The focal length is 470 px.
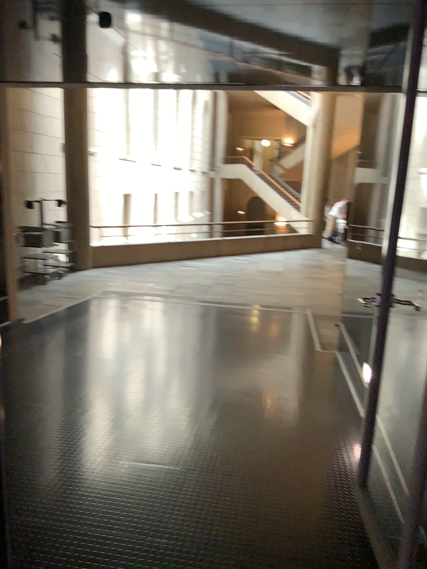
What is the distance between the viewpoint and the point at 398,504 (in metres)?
1.82

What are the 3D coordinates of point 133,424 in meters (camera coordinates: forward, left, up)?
(3.27, 0.56, -0.98)

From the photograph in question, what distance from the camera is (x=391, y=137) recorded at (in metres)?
3.44

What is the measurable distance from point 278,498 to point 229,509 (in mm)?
285

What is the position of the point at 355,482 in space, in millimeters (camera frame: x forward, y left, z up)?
(2541, -759, -1071)

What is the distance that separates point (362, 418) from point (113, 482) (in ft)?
4.50

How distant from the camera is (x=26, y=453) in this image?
282 cm

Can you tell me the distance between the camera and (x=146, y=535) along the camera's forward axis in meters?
2.18

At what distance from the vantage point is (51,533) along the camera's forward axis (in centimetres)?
215

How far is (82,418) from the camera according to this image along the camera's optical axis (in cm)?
336

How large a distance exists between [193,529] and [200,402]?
1.43 meters

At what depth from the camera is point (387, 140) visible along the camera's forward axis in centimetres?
354

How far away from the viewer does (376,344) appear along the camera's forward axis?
7.40ft

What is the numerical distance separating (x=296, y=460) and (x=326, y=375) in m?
1.49

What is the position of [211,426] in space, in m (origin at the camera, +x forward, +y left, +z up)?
(3.29, 0.02, -1.00)

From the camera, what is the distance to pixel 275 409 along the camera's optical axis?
142 inches
